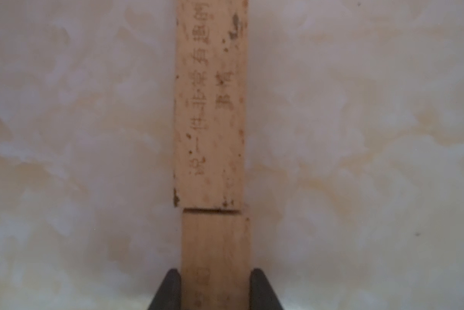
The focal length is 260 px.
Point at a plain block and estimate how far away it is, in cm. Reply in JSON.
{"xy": [215, 241], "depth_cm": 8.3}
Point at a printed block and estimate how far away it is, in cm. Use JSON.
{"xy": [211, 86], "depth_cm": 8.1}
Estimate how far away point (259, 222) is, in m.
0.10
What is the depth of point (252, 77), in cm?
9.8
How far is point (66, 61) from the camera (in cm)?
10.0
